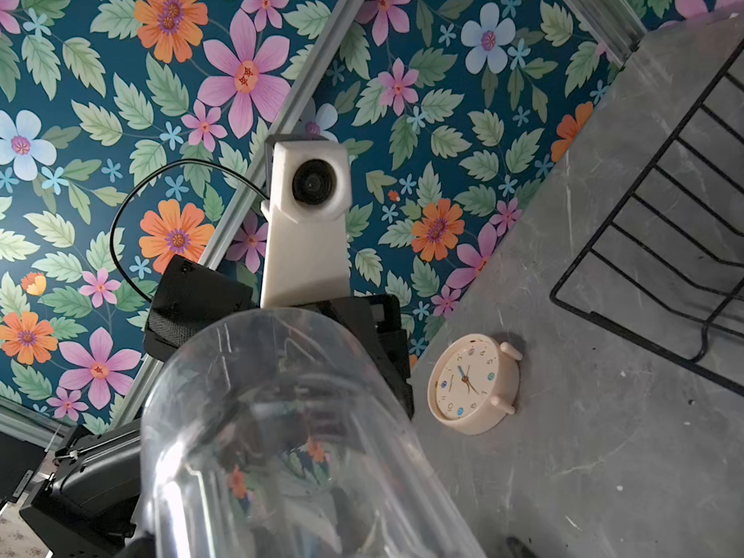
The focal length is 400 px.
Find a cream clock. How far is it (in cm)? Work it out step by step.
Location: (472, 387)
Endpoints: (467, 434), (480, 334)
Size in the image = √((480 − 467)² + (434 − 334)²) = 101 px
Actual size ≈ 12.8 cm
Depth = focal length × actual size / size in the image = 400 × 12.8 / 101 = 50.7 cm
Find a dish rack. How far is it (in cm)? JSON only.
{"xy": [730, 243], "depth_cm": 36.6}
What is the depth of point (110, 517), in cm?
42.1
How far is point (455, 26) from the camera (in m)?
0.61
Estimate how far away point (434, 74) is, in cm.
62.8
